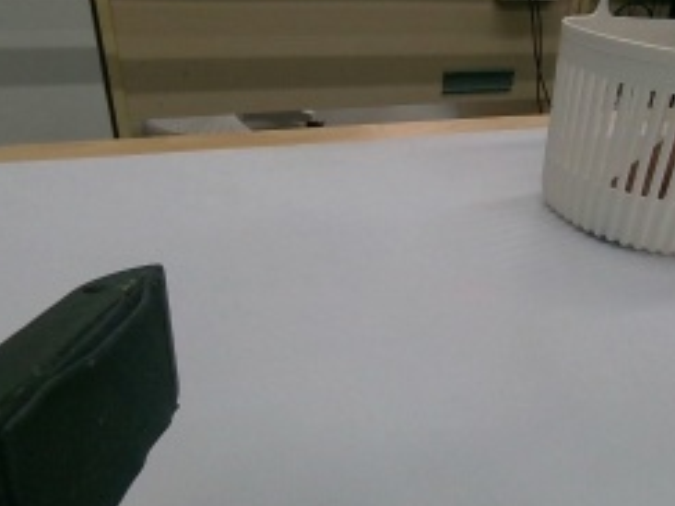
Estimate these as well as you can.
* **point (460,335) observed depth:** 23.7 centimetres.
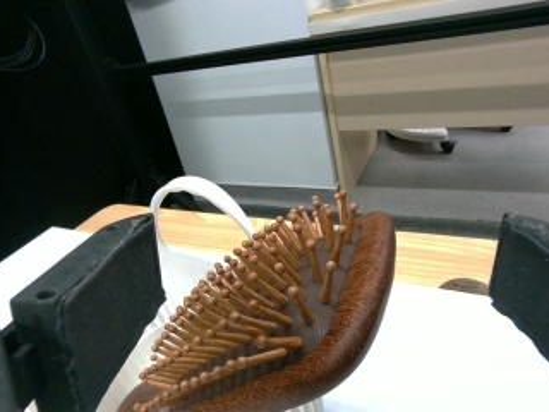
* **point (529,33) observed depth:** 99.1 centimetres.
